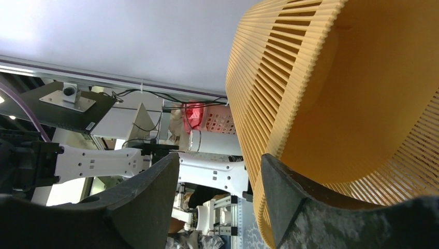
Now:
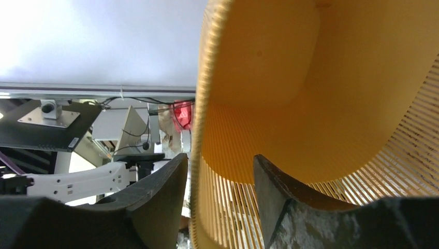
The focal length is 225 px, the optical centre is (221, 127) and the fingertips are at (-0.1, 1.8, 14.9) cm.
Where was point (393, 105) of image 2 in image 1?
[400, 122]
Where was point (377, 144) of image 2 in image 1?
[384, 155]
